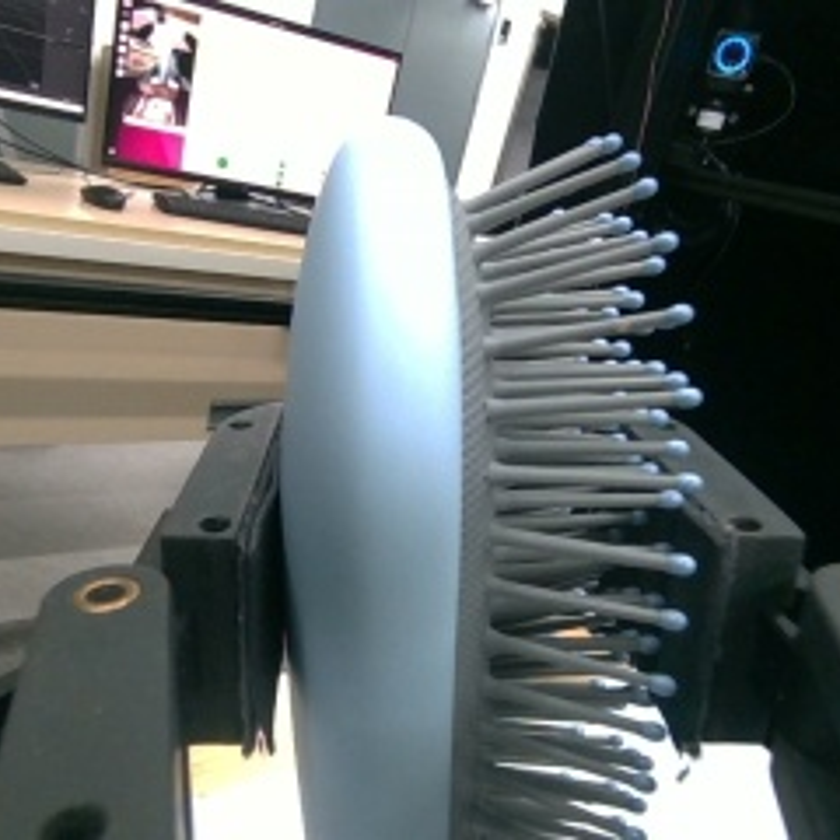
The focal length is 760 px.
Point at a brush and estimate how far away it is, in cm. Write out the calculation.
Pixel: (477, 481)
Endpoints: (281, 479), (698, 479)
Size in pixels = 698 − 281 = 417 px
True size ≈ 4.5 cm
Distance = focal length × true size / size in pixels = 760 × 4.5 / 417 = 8.2 cm
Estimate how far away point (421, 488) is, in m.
0.071
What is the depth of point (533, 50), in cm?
500.3
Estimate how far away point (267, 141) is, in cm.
166.0
